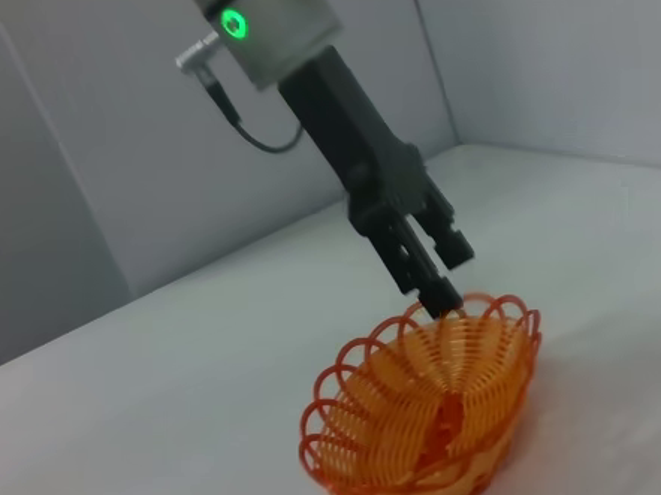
Operator: Pixel x=204, y=410 is less than 100 cm from camera, true? Write 1 for yes and 0 for no.
Robot: 1
Operator: Pixel x=383, y=437 is less than 87 cm from camera, true? Write 1 for yes and 0 for no.
Robot: 1
Operator: Pixel x=109, y=219 is less than 42 cm from camera, true? Write 1 for yes and 0 for no.
Robot: 0
Operator: Pixel x=660, y=53 is less than 200 cm from camera, true? Write 1 for yes and 0 for no.
Robot: 1
Operator: Pixel x=301, y=373 is less than 40 cm from camera, true? Write 1 for yes and 0 for no.
Robot: 0
Operator: Pixel x=431, y=126 is less than 240 cm from camera, true? Write 1 for yes and 0 for no.
Robot: 1
Operator: How far is pixel x=32, y=397 from pixel x=383, y=437?
Robot: 39.5 cm.
Operator: In the actual world, pixel x=301, y=373 is how far from pixel x=204, y=410?
Robot: 7.3 cm.
